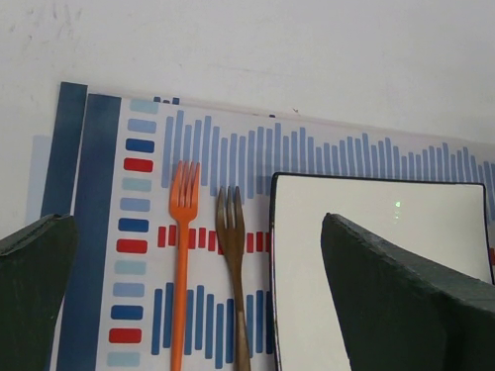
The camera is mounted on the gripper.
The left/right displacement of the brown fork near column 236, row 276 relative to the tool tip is 2.9 cm to the right.
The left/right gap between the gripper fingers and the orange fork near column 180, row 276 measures 1.4 cm to the left.
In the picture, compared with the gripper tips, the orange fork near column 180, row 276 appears lower.
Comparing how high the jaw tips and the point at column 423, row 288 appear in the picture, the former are higher.
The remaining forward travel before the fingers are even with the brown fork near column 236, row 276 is 7.3 cm.
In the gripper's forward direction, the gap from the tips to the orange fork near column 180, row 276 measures 6.8 cm.
